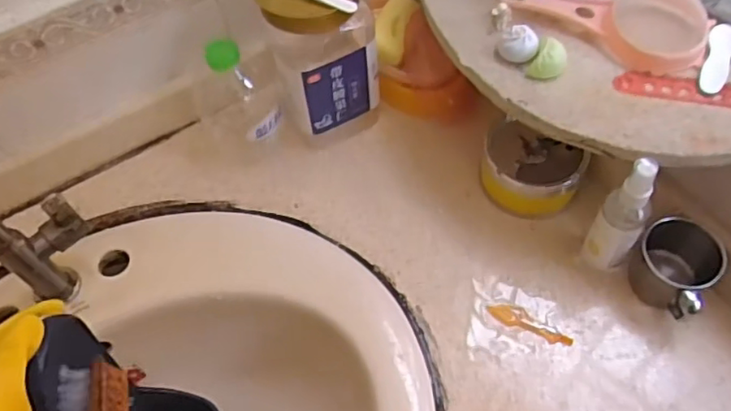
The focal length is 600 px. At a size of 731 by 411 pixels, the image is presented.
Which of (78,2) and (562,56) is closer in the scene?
(562,56)

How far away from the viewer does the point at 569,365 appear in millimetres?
510

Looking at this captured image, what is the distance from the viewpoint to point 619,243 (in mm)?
511

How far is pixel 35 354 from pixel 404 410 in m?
0.28

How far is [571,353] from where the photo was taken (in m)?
0.52

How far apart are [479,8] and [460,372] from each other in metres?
0.33

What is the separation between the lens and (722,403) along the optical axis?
48.4 cm

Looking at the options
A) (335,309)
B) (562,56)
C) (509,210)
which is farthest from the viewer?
(509,210)

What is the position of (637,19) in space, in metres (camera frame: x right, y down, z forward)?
(0.243, -0.167, 0.532)

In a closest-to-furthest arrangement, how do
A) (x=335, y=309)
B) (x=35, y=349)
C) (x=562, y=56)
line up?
(x=35, y=349) → (x=562, y=56) → (x=335, y=309)

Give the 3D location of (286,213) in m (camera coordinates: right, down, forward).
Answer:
(-0.080, 0.008, 0.611)

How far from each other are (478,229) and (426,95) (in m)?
0.16

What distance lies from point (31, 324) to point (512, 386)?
0.37 metres

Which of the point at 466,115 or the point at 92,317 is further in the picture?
the point at 466,115

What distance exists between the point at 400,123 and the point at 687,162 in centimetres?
29.8

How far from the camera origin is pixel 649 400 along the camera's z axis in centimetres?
49.1

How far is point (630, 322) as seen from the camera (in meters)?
0.53

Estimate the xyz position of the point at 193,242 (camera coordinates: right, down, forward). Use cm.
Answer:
(-16.6, 3.6, 58.8)

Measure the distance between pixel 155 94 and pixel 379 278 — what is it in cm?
30.9

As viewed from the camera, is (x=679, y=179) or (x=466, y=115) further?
(x=466, y=115)

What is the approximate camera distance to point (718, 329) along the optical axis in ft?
1.70

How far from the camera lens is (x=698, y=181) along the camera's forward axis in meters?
0.50

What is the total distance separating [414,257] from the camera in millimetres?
577
